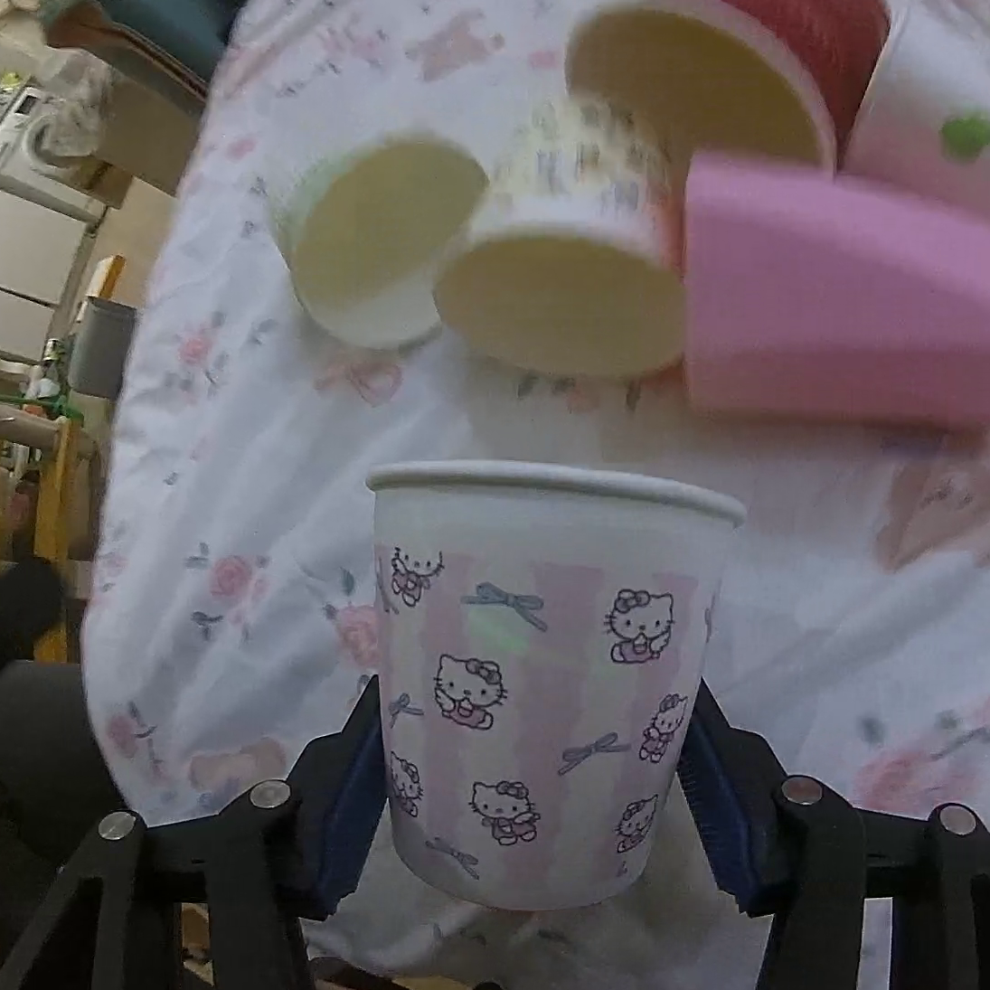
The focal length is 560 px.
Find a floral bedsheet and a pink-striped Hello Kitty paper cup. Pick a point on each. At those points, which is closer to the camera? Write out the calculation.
Floral bedsheet: at (947, 592), depth ≈ 11.2 cm
Pink-striped Hello Kitty paper cup: at (545, 597), depth ≈ 7.5 cm
Comparison: 7.5 < 11.2
Answer: pink-striped Hello Kitty paper cup
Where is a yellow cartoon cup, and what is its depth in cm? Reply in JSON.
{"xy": [565, 270], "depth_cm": 11.7}
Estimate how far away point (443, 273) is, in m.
0.125
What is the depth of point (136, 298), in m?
1.237
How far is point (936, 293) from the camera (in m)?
0.084
